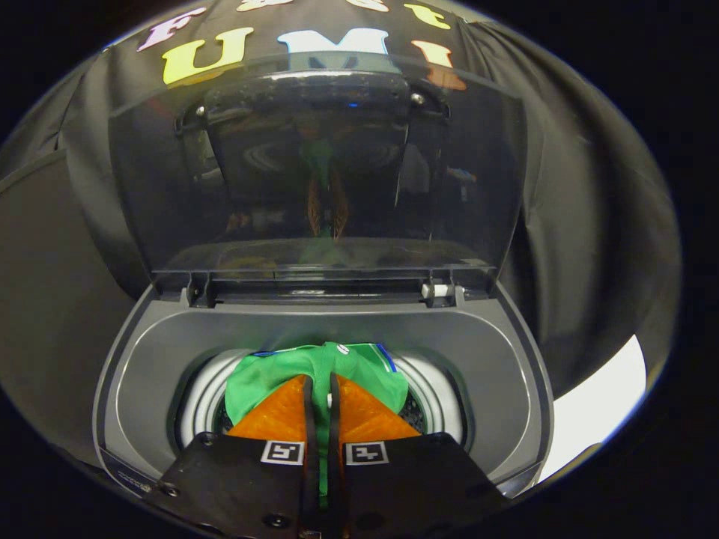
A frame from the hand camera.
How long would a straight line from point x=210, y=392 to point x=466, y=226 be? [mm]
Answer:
Looks like 294 millimetres.
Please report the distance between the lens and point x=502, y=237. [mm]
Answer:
201 millimetres or so.
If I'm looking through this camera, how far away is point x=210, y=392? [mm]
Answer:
176 millimetres from the camera.
